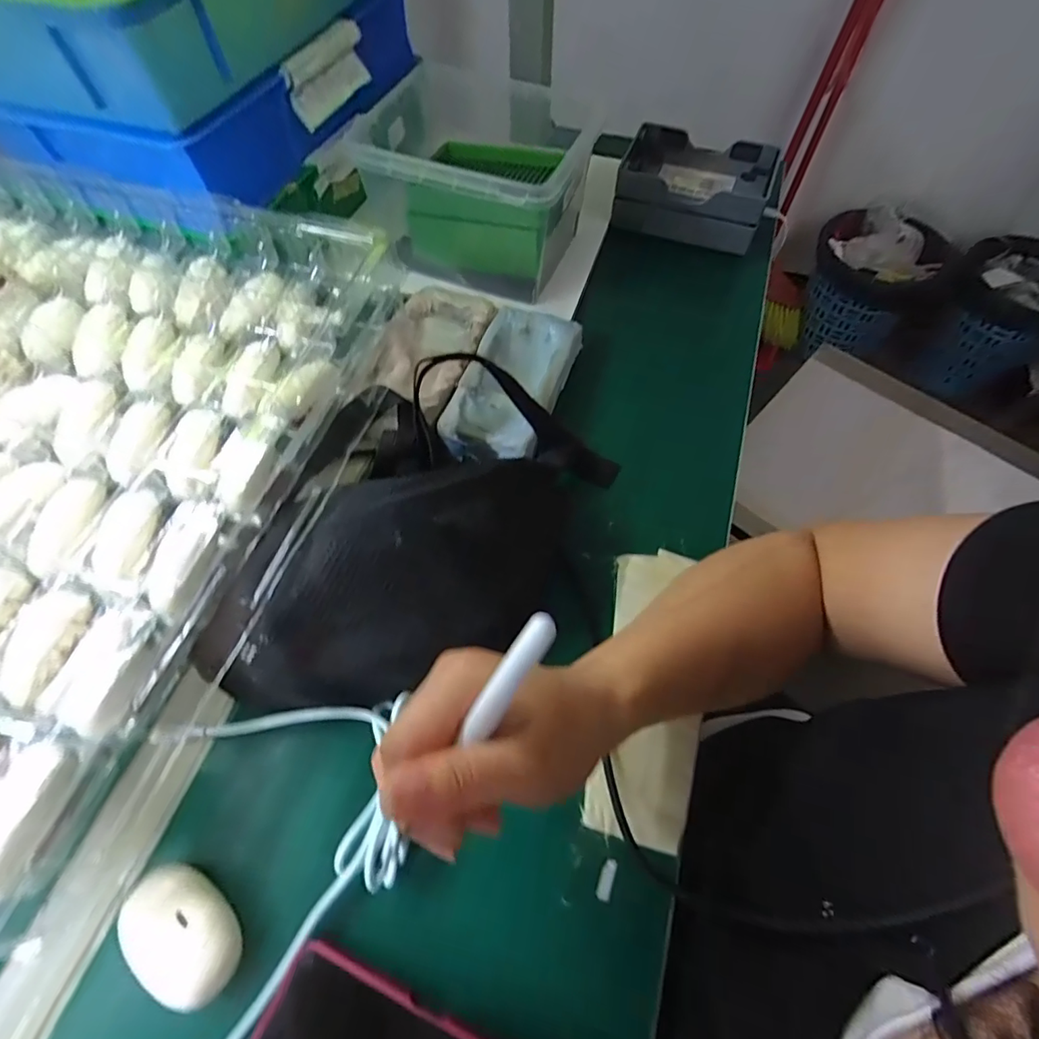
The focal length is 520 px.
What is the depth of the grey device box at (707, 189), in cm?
56.5
